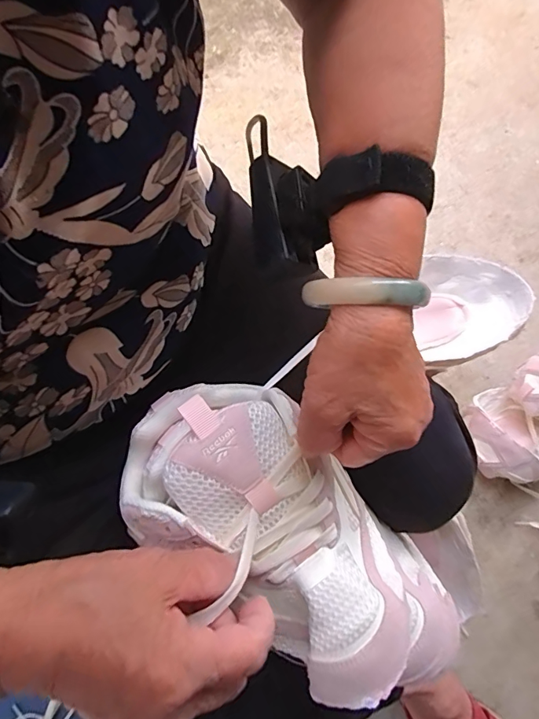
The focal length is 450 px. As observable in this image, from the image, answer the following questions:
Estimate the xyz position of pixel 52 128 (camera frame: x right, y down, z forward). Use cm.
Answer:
(-8.5, -9.1, 17.1)

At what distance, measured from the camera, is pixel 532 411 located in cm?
67.5

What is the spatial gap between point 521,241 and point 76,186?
0.971 m

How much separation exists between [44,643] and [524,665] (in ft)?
2.334

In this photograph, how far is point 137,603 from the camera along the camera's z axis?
7.60 inches

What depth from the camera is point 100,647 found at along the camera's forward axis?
0.183 metres

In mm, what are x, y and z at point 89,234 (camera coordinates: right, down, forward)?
(-84, -59, 205)

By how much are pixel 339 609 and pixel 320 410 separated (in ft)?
0.397

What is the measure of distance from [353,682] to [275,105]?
3.677 ft

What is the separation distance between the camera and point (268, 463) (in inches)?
10.62

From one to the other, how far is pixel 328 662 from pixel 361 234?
23.0 cm

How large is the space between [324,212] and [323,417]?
0.109 m

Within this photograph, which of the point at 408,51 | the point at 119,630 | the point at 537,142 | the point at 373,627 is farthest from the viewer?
the point at 537,142

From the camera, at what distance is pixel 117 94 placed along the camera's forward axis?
0.582 ft

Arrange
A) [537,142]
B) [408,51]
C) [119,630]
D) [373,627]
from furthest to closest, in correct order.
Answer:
[537,142], [373,627], [408,51], [119,630]

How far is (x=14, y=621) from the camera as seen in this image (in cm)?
18.5

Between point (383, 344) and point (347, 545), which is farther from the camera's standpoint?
point (347, 545)

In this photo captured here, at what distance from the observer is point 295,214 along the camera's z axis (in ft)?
0.799

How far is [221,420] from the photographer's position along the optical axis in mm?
267

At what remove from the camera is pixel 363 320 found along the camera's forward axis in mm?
213

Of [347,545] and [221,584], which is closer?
[221,584]

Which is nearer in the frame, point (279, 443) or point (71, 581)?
point (71, 581)

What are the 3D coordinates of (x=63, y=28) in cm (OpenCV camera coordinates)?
(-7.3, -11.7, 15.1)
